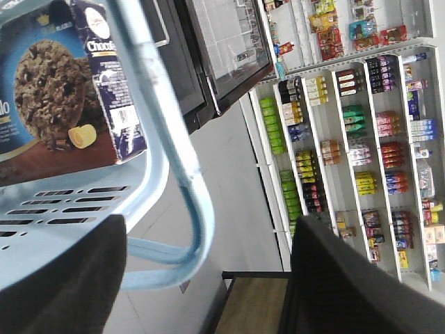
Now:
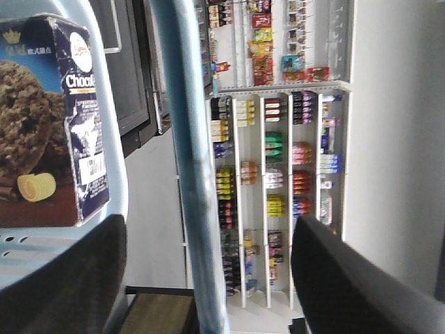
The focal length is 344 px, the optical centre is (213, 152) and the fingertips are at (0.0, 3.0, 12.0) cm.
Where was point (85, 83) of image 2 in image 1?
[104, 48]
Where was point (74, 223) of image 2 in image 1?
[114, 161]
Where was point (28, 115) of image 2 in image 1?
[67, 80]
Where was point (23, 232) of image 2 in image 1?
[84, 179]
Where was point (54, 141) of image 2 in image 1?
[89, 98]
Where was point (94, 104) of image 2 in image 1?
[116, 65]
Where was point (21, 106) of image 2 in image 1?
[61, 74]
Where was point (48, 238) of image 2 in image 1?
[107, 186]
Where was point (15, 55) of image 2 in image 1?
[48, 34]
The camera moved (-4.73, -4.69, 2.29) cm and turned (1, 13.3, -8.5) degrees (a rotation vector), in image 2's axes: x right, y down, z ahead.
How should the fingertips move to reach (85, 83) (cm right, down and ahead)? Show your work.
Same point in image 1: (104, 48)
Lens distortion: small
With the camera's turn undone = (104, 48) rotated by (-1, -13.3, 8.5) degrees = (27, 21)
Shift in y = 21 - 83 = -62 px
Pixels from centre = 21 - 152 = -131 px
Depth = (focal length × move down - pixels from centre × move ahead) / shift = (344 × (-4.69) - (-131) × 2.29) / (-62) = (-1613.36 - (-299.99)) / (-62) = -1313.37 / (-62) = 21.2 cm
Right of the camera = (x - centre x) × depth / focal length = (85 - 213) × 21.2 / 344 = -7.9 cm
Down from the camera = (y - centre y) × depth / focal length = (83 - 152) × 21.2 / 344 = -4.3 cm
From the fingertips = (right, down, depth) - fingertips = (-7.9, -4.3, 21.2) - (0.0, 3.0, 12.0) = (-7.9, -7.3, 9.2) cm
Between the fingers? no
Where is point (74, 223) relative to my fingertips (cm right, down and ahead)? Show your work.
Same point in image 1: (114, 161)
Lens distortion: small
With the camera's turn undone = (114, 161) rotated by (-1, -13.3, 8.5) degrees = (19, 146)
Shift in y = 146 - 223 = -77 px
Pixels from centre = 146 - 152 = -6 px
Depth = (focal length × move down - pixels from centre × move ahead) / shift = (344 × (-4.69) - (-6) × 2.29) / (-77) = (-1613.36 - (-13.74)) / (-77) = -1599.62 / (-77) = 20.8 cm
Right of the camera = (x - centre x) × depth / focal length = (74 - 213) × 20.8 / 344 = -8.4 cm
Down from the camera = (y - centre y) × depth / focal length = (223 - 152) × 20.8 / 344 = 4.3 cm
From the fingertips = (right, down, depth) - fingertips = (-8.4, 4.3, 20.8) - (0.0, 3.0, 12.0) = (-8.4, 1.3, 8.8) cm
Between the fingers? no
